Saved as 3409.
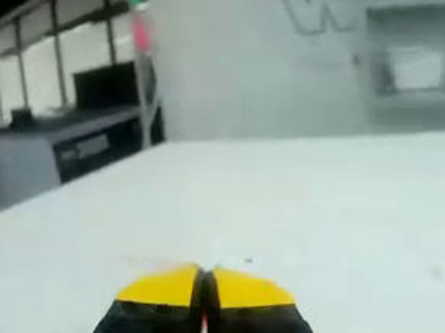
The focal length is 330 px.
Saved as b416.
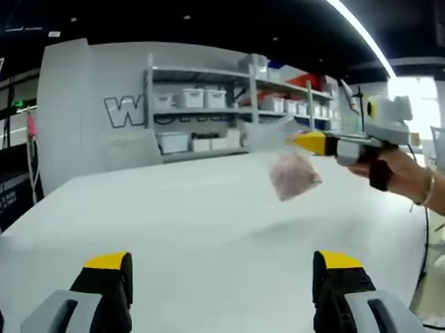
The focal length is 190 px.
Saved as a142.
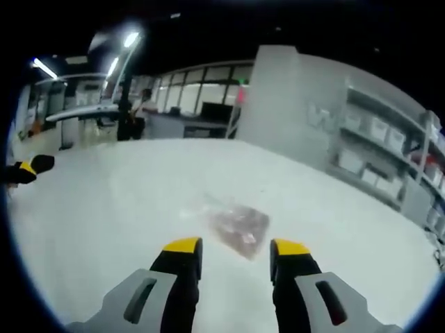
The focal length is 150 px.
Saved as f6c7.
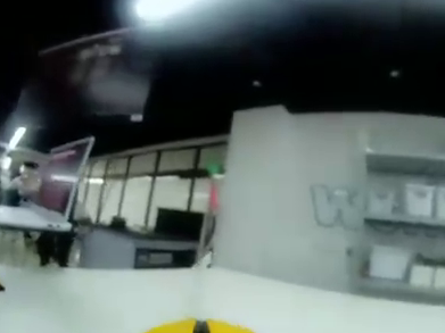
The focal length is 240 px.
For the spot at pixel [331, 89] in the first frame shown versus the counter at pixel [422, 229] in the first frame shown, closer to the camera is the counter at pixel [422, 229] in the first frame shown.
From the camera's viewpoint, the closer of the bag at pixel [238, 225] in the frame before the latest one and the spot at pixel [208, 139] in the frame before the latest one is the bag at pixel [238, 225] in the frame before the latest one.
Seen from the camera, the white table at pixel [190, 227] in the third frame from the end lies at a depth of 0.31 m.
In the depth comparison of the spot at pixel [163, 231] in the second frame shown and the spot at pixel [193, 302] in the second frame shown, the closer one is the spot at pixel [193, 302] in the second frame shown.
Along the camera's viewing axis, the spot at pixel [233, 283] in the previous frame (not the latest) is 0.12 m out.
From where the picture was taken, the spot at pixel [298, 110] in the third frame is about 2.23 m away.
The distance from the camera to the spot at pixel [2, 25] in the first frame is 4.01 m.
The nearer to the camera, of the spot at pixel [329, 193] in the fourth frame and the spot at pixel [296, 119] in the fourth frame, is the spot at pixel [329, 193] in the fourth frame.
